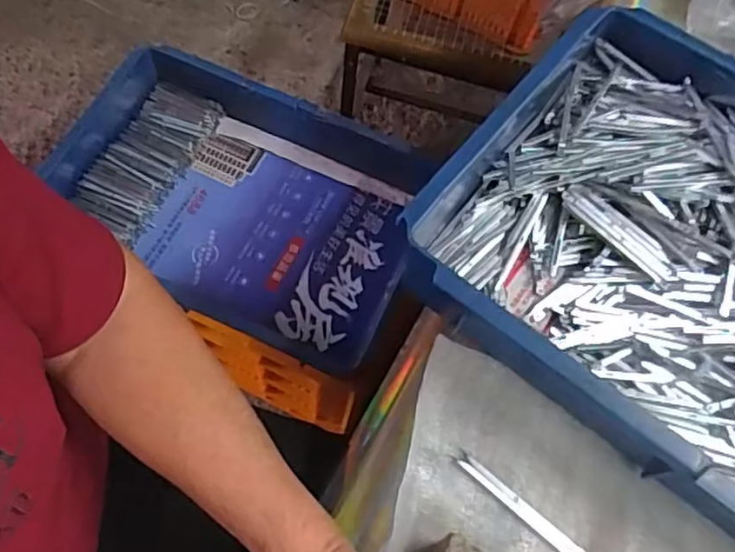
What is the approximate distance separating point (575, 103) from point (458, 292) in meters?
0.198

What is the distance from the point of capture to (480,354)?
1.479ft

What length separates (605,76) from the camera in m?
0.504

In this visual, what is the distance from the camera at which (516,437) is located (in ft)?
1.409

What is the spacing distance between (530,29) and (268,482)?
1.037 m

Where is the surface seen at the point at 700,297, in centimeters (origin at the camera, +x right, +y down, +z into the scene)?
(22.3, 1.5, 45.0)

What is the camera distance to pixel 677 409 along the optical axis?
0.421 m

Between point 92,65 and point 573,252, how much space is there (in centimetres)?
94.8

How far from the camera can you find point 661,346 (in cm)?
43.7

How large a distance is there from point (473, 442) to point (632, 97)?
0.932 feet

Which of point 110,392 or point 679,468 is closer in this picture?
point 110,392

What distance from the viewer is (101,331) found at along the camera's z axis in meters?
0.323

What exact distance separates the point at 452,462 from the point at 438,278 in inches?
4.79

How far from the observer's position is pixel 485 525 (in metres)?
0.406

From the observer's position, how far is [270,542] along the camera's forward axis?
1.060 ft

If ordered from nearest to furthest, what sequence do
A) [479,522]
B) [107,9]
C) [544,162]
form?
[479,522] < [544,162] < [107,9]

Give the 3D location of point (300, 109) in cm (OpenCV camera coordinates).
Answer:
(-8.0, -19.6, 75.8)

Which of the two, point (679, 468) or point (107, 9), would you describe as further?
point (107, 9)

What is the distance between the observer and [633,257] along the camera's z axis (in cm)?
46.1

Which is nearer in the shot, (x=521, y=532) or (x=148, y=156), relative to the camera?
(x=521, y=532)

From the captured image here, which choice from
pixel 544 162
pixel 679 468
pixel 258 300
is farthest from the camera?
pixel 258 300

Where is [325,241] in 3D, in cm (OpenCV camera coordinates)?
(-5.1, -4.1, 76.5)

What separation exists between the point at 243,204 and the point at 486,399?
43.7 centimetres
